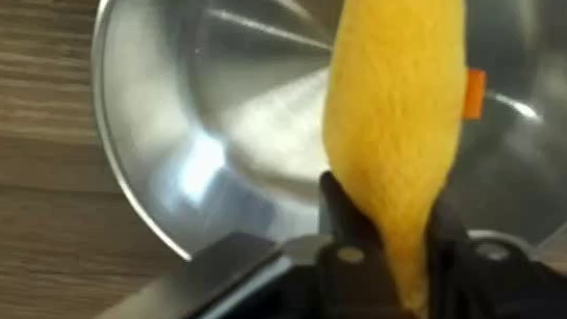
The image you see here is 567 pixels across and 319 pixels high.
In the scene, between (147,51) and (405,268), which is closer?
(405,268)

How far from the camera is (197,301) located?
111 mm

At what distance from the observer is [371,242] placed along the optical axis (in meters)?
0.14

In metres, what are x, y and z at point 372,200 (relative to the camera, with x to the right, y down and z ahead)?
(0.017, 0.008, 0.149)

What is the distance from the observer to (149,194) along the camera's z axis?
0.21 meters

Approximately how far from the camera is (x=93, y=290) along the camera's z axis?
0.26 meters

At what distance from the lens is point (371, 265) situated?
0.13 metres

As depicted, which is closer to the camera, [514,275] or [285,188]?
[514,275]

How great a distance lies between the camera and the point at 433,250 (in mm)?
138

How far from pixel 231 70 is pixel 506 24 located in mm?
77

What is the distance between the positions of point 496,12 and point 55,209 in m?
0.14

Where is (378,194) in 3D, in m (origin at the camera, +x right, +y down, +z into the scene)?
(0.018, 0.007, 0.146)

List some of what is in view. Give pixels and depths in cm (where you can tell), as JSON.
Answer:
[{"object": "carrot plushie", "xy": [398, 55]}, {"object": "silver metal pan", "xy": [243, 15], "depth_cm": 20.8}]

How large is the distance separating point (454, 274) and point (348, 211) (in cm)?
3.2

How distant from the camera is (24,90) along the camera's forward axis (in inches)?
8.64

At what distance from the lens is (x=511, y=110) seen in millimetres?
220

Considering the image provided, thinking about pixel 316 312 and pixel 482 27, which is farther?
pixel 482 27
